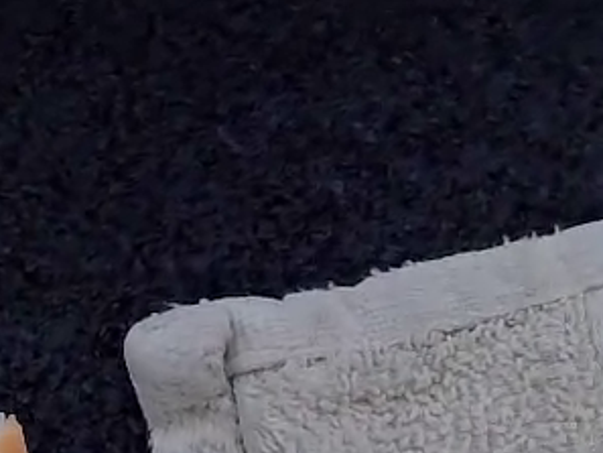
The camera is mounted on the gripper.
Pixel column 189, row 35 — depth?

16 centimetres

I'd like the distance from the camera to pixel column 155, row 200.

15 centimetres

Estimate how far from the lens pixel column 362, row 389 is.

14 centimetres

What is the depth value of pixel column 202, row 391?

14 centimetres

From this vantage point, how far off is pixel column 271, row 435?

13 centimetres

